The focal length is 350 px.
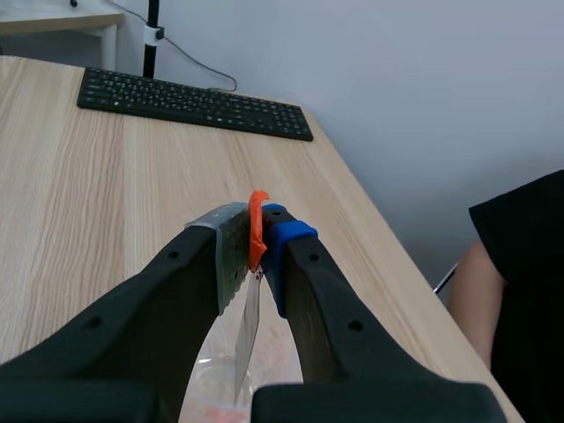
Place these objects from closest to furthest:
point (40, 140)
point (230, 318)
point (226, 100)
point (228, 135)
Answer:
point (230, 318), point (40, 140), point (228, 135), point (226, 100)

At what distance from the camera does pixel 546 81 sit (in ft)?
2.070

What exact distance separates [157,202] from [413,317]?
363 mm

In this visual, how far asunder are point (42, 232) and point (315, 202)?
1.201ft

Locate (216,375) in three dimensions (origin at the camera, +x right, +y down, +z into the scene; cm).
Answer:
(-6.4, 15.0, 30.9)

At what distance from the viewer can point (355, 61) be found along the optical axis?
0.730m

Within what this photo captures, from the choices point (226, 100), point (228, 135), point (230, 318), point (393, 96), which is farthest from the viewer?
point (393, 96)

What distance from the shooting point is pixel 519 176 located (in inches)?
28.70

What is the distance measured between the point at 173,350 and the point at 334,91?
77.0 cm

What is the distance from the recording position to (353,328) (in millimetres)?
68

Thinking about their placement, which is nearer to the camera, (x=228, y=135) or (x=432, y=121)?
(x=228, y=135)

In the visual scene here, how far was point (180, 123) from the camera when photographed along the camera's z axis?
23.45 inches

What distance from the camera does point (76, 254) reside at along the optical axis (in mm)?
352

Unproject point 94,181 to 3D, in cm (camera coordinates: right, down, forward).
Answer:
(-24.4, -3.5, 43.3)

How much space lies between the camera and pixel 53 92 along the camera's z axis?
54.5 centimetres

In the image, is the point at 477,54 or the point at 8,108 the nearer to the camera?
the point at 8,108

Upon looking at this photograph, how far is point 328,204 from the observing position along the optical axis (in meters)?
0.568

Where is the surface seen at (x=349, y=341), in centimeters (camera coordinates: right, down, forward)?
(1.1, 2.4, 6.2)

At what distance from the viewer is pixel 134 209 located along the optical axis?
16.64 inches

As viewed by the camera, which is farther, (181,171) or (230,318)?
(181,171)

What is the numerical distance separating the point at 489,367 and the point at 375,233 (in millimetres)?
288

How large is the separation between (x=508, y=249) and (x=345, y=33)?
520 millimetres
